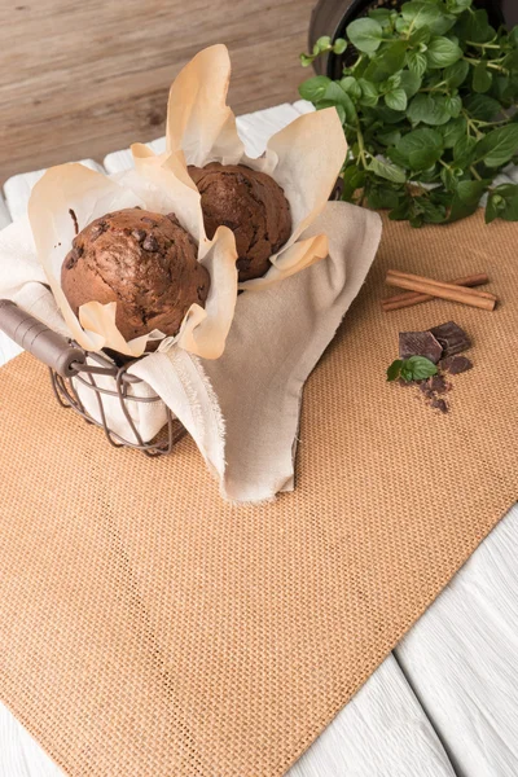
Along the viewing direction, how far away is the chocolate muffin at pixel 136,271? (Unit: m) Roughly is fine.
about 0.67 m
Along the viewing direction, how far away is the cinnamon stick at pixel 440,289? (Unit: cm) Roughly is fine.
about 82 cm
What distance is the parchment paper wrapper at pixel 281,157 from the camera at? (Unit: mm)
about 764 mm
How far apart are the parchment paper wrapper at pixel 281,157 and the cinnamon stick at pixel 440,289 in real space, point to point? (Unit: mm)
about 140 mm
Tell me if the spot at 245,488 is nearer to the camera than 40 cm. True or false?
false
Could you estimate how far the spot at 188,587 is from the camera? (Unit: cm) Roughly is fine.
about 67 cm
